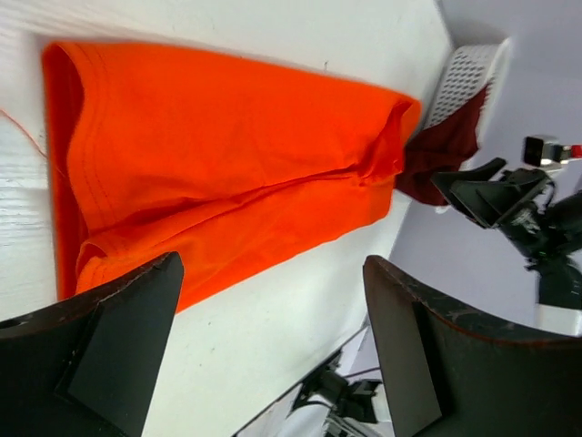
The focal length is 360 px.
Q: Roughly how far is the white lattice basket @ 464,73 from pixel 506,337 in the actual scene (millimetres)? Return JSON.
A: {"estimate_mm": 736}
Q: Depth to the white lattice basket @ 464,73, please. [millimetres] Return JSON.
A: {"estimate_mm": 665}
Q: depth from camera for pixel 499,206
[millimetres] Return JSON.
A: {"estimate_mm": 490}
Q: Is pixel 142,314 or is the dark maroon t-shirt @ 446,150 the farther one from the camera? Return JSON.
A: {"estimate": "dark maroon t-shirt @ 446,150"}
Q: What's the camera's distance to pixel 369,55 (millimetres)? Return JSON.
A: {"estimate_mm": 433}
Q: camera to pixel 176,167 distance pls
[millimetres] Return JSON.
A: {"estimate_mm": 249}
